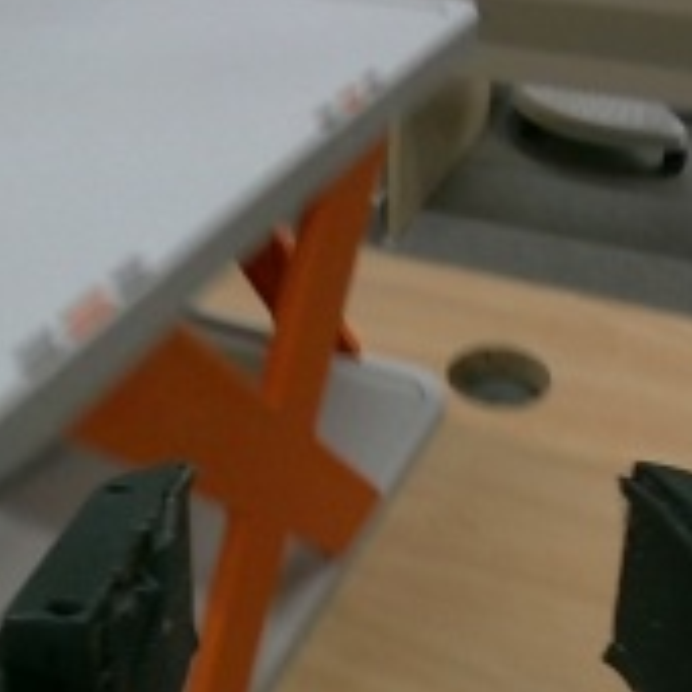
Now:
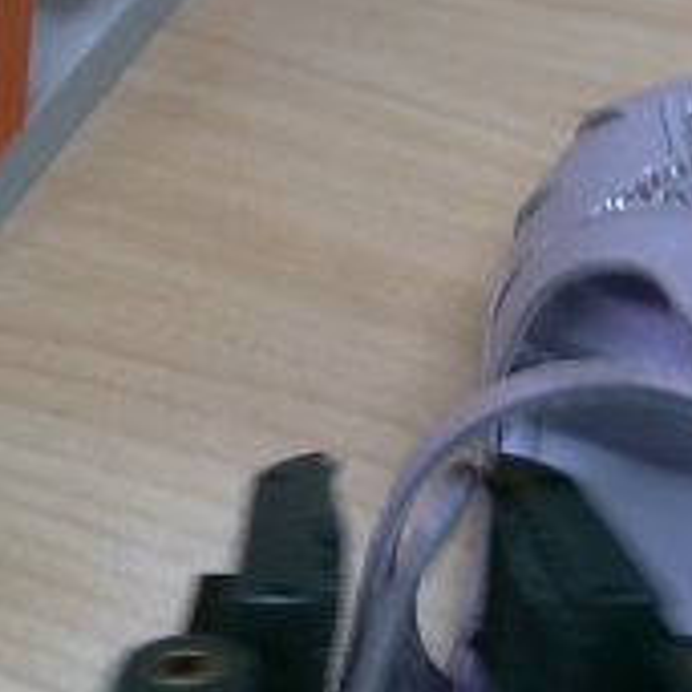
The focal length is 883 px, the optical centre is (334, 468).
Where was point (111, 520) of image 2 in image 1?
out of view
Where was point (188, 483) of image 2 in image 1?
out of view
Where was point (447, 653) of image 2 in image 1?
out of view
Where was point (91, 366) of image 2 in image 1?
out of view
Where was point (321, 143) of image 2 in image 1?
out of view
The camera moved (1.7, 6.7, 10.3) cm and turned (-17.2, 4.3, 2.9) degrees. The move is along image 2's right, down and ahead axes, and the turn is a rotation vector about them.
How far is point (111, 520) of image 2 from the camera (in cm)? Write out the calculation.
In image 1: out of view, so can't triangulate
Depth ~ 15.3 cm
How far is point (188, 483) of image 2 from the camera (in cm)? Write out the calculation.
In image 1: out of view, so can't triangulate
Depth ~ 15.6 cm
